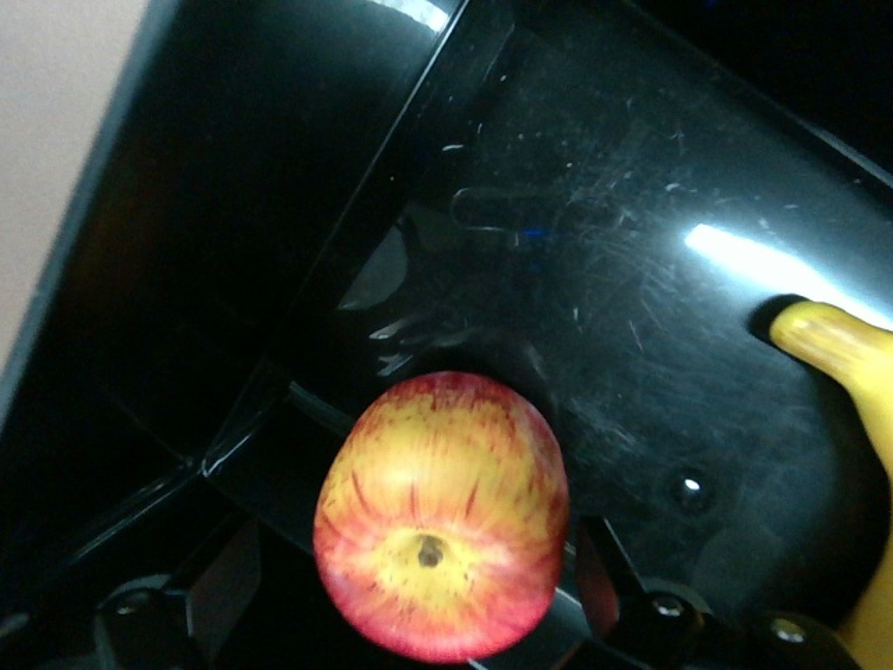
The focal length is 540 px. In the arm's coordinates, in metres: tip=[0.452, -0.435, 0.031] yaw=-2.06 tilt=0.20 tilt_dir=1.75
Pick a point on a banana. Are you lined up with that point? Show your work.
Banana: at (823, 335)
Going straight down, the gripper lands at: (416, 545)
Gap right in the image ≈ 0.114 m
Gap up in the image ≈ 0.063 m
Image right, in the arm's axes = (cos(yaw), sin(yaw)) = (cos(-2.06), sin(-2.06)) = (-0.470, -0.883)
Image up, in the arm's axes = (-sin(yaw), cos(yaw)) = (0.883, -0.470)
Move = gap right × image right + gap up × image up = 0.114 × (-0.470, -0.883) + 0.063 × (0.883, -0.470) = (0.002, -0.130) m
Goal = tip + move = (0.452, -0.435) + (0.002, -0.130) = (0.454, -0.565) m
Distance to move = √(0.002² + (-0.130)²) = 0.130 m
Lined up (within 0.02 m)? 0.130 ≥ 0.02, so no
